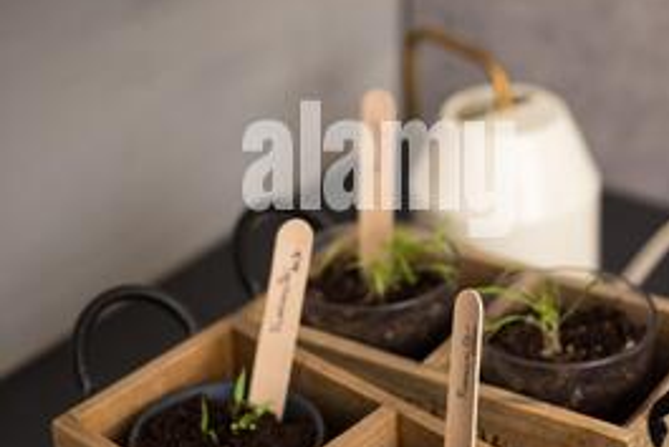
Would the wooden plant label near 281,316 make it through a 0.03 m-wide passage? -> Yes.
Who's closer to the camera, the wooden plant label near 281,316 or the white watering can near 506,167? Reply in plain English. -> The wooden plant label is the nearer one.
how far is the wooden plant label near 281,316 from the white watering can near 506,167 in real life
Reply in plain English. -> Best guess: 0.206 m.
